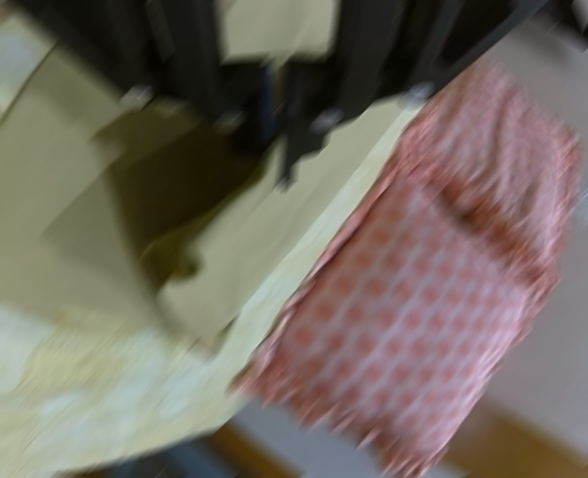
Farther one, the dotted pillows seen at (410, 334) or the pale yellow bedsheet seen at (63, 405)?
dotted pillows
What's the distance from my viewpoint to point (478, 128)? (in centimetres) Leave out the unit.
47.4
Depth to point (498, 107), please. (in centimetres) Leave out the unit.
48.5
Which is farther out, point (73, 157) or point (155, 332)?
point (155, 332)
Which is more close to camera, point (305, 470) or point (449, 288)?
point (449, 288)
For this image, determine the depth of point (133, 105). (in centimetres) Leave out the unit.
6.8
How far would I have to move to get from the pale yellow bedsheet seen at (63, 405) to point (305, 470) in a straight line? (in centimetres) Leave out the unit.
55.4
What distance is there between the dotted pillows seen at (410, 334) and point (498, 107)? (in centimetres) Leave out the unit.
53.1
